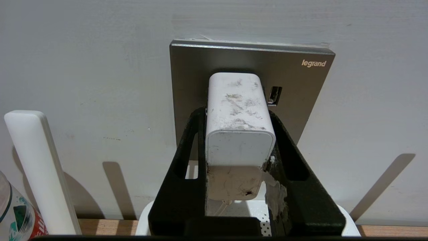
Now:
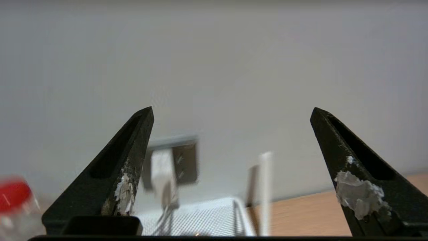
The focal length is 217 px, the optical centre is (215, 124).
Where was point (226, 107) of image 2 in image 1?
out of view
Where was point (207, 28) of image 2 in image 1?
out of view
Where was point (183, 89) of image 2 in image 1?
out of view
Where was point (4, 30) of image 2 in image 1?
out of view
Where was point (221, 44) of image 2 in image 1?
out of view
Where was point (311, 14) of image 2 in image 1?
out of view
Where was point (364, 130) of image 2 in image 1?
out of view
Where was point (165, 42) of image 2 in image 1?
out of view
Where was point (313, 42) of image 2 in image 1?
out of view
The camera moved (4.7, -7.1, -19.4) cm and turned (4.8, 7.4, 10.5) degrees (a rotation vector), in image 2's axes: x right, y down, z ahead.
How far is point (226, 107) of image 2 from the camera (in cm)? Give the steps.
Same point in image 1: out of view, so can't triangulate
Depth ~ 31.1 cm
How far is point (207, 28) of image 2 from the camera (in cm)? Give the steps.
Same point in image 1: out of view, so can't triangulate
Depth ~ 25.5 cm
